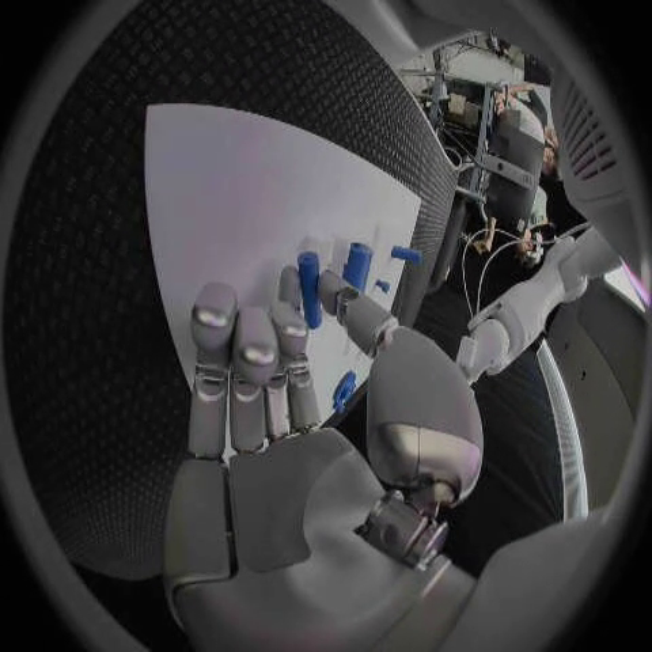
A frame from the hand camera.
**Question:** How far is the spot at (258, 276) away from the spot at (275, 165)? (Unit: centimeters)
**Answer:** 6.4 cm

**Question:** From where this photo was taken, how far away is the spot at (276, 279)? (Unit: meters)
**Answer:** It's 0.141 m away.

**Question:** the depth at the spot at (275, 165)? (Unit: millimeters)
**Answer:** Around 100 mm.

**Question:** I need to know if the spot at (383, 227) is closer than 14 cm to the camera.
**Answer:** nope

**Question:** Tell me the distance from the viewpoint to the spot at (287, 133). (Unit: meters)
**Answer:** I'd estimate 0.094 m.

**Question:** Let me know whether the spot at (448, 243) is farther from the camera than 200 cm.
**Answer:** nope

